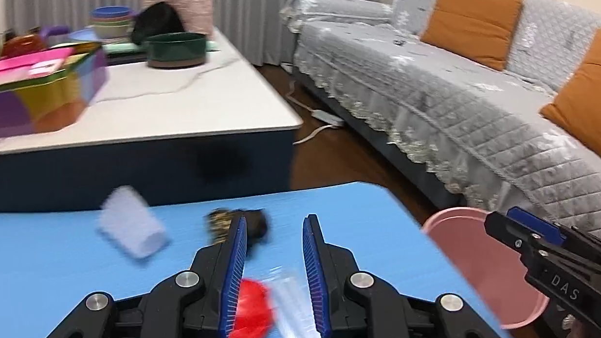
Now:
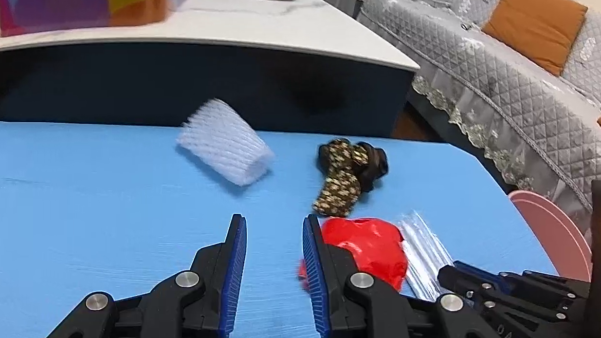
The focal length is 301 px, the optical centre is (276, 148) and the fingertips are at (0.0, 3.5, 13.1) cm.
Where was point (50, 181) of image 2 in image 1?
[11, 265]
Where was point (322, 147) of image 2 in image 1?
[206, 217]
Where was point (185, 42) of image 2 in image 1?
[88, 145]
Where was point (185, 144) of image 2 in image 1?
[102, 227]
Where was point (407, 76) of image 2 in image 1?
[291, 133]
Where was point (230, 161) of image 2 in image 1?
[131, 240]
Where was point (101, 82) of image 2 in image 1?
[36, 180]
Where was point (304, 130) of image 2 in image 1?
[202, 198]
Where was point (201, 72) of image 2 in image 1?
[109, 162]
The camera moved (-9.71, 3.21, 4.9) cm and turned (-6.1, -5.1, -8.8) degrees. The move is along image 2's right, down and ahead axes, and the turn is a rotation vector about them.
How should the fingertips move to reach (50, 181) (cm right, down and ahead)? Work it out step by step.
Same point in image 1: (11, 265)
Lens distortion: too large to triangulate
Depth ≈ 21.5 cm
Right of the camera ≈ -20.4 cm
Down from the camera ≈ 3.0 cm
From the fingertips = (right, down, depth) − fingertips = (-20.4, 3.0, 21.5) − (0.0, 3.5, 13.1) = (-20.4, -0.5, 8.4) cm
Would closing now pinch that exact spot? no
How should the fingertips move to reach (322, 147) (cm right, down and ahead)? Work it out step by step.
Same point in image 1: (206, 217)
Lens distortion: small
With the camera's turn undone = (206, 217) rotated by (6.1, 5.1, 8.8) degrees = (228, 174)
Disparity in x = 228 − 322 = -94 px
Pixels from centre = 228 − 276 = -48 px
Depth = (focal length × move right − pixels from centre × move ahead) / disparity = (301 × (-9.71) − (-48) × 4.9) / (-94) = (-2922.71 − (-235.2)) / (-94) = -2687.51 / (-94) = 28.6 cm
Right of the camera = (x − centre x) × depth / focal length = (322 − 276) × 28.6 / 301 = 4.4 cm
Down from the camera = (y − centre y) × depth / focal length = (147 − 148) × 28.6 / 301 = -0.1 cm
From the fingertips = (right, down, depth) − fingertips = (4.4, -0.1, 28.6) − (0.0, 3.5, 13.1) = (4.4, -3.6, 15.5) cm
Would closing now pinch that exact spot? no
